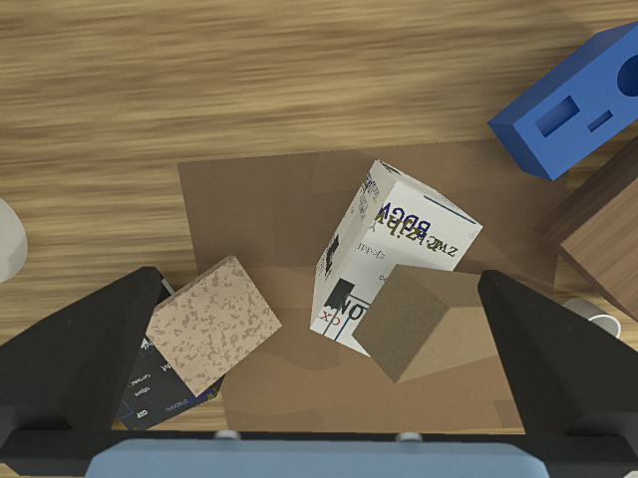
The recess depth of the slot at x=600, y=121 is 0.3 cm.
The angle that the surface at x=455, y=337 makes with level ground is 42 degrees.
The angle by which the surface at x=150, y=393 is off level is 0 degrees.
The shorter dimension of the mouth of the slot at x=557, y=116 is 1.3 cm.
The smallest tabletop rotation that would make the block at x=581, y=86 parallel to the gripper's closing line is 42 degrees.
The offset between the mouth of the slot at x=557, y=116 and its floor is 0.6 cm.
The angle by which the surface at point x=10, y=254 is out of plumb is 0 degrees.
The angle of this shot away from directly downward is 19 degrees.
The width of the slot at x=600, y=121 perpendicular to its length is 0.5 cm.
